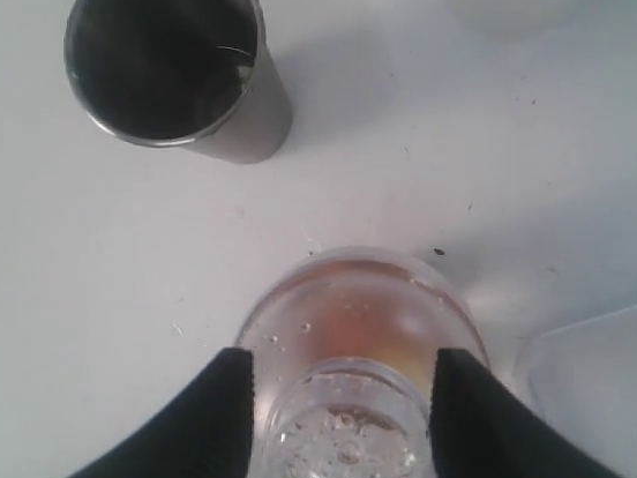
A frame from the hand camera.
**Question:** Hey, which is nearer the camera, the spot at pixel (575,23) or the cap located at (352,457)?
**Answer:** The cap located at (352,457), I think.

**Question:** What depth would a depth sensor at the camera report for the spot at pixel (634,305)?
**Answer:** I'd estimate 32.4 cm.

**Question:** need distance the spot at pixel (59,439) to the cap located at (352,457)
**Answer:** Somewhere around 28.9 cm.

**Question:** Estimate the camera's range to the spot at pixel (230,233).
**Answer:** The depth is 36.5 cm.

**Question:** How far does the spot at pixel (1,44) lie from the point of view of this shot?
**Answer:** It's roughly 40.2 cm from the lens.

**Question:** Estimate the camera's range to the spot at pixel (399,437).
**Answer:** 15.0 cm.

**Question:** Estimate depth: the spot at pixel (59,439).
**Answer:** Somewhere near 37.1 cm.

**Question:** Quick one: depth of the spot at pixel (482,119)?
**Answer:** Approximately 34.5 cm.

